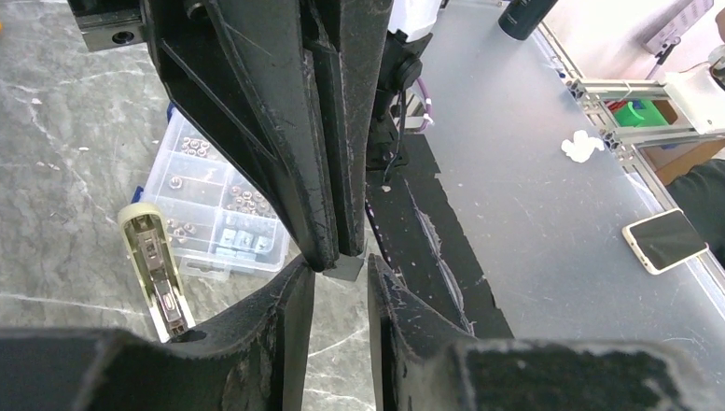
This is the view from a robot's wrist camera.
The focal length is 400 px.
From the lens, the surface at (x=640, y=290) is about 0.570 meters away.
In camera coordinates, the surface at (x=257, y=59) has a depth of 0.082 meters.
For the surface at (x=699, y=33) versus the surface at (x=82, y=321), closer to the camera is the surface at (x=82, y=321).
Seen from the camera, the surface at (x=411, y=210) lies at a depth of 0.500 meters.
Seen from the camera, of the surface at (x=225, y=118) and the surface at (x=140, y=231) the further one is the surface at (x=140, y=231).
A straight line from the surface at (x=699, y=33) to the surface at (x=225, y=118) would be 2.385 meters long.
